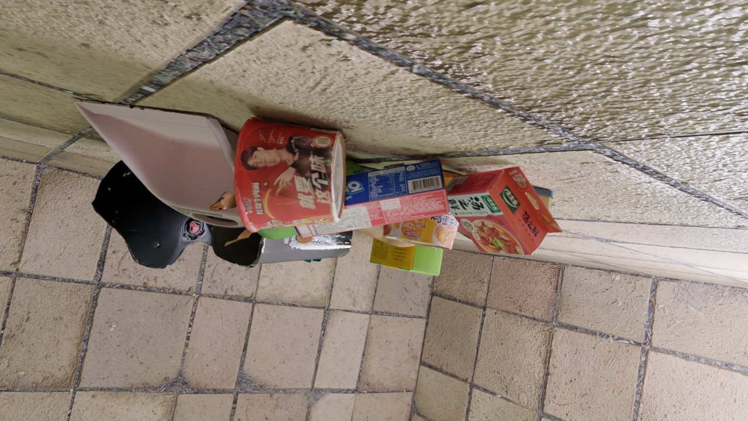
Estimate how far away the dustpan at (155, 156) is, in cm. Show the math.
Endpoints: (75, 101), (242, 226)
Physical span ~ 31.9 cm
Span in the image = sqrt((242 - 75)**2 + (226 - 101)**2) = 209 px
Focal length ~ 540 px
Distance from the camera = focal length * physical span / span in the image = 540 * 31.9 / 209 = 82.4 cm
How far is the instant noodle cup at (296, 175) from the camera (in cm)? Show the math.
Endpoints: (252, 117), (252, 232)
Physical span ~ 13.7 cm
Span in the image = 232 - 117 = 115 px
Distance from the camera = focal length * physical span / span in the image = 540 * 13.7 / 115 = 64.3 cm
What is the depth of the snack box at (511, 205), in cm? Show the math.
Endpoints: (449, 210), (549, 210)
Physical span ~ 13.3 cm
Span in the image = 549 - 449 = 100 px
Distance from the camera = focal length * physical span / span in the image = 540 * 13.3 / 100 = 71.8 cm
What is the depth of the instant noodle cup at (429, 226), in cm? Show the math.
Endpoints: (442, 171), (442, 247)
Physical span ~ 11.9 cm
Span in the image = 247 - 171 = 76 px
Distance from the camera = focal length * physical span / span in the image = 540 * 11.9 / 76 = 84.6 cm
